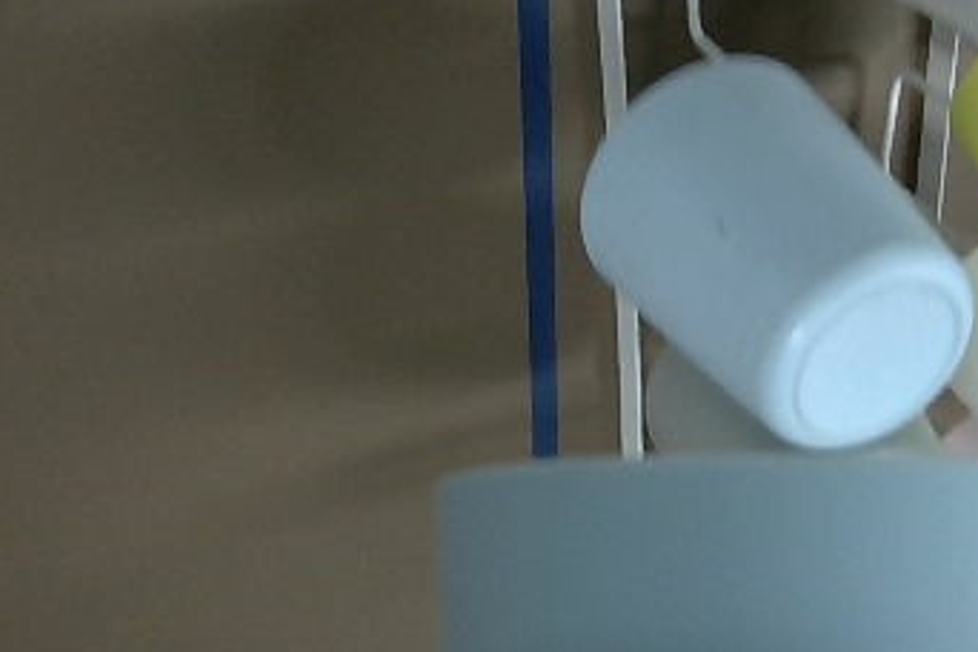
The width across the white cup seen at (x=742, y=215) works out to 6.5 centimetres.
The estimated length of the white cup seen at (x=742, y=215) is 10.3 centimetres.
